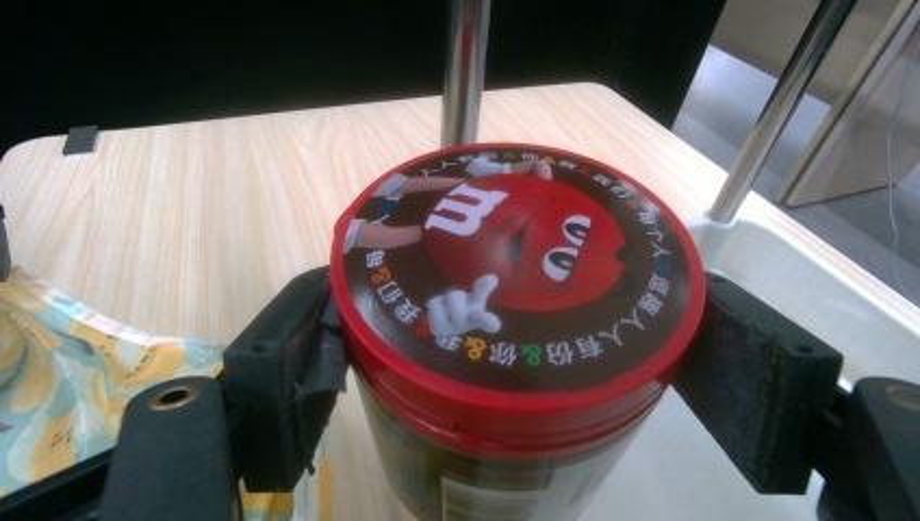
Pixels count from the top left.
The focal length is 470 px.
object width the red cartoon-face lid	1.4 inches
camera range to the red cartoon-face lid	3.1 inches
